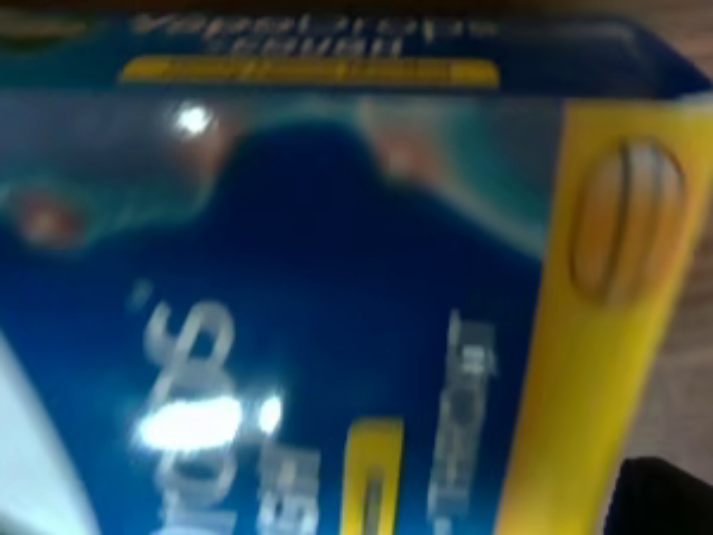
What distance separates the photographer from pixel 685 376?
0.119 meters

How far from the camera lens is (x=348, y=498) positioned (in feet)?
0.259

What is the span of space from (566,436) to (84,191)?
49 millimetres

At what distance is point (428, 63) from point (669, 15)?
3.7 centimetres

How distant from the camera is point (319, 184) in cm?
6.3

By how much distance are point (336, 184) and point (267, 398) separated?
0.073ft

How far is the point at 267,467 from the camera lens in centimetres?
7.7

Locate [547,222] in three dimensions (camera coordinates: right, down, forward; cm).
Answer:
(1.5, -0.4, 6.5)

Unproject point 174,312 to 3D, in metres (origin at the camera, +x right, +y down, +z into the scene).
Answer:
(-0.016, 0.004, 0.068)

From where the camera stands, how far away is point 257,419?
74mm

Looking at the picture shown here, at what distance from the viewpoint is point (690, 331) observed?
115 mm

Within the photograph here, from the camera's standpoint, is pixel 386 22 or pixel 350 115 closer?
pixel 350 115

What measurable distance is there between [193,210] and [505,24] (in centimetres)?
4.4

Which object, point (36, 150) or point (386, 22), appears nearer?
point (36, 150)

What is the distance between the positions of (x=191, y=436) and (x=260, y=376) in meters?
0.010

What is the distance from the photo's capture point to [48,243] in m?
0.065

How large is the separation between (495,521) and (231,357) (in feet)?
0.105

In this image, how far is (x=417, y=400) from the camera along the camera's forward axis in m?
0.073

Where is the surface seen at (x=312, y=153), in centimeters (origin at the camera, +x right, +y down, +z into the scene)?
(-0.4, -0.9, 6.2)

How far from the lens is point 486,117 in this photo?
0.200 ft

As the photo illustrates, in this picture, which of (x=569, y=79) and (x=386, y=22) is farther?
(x=386, y=22)
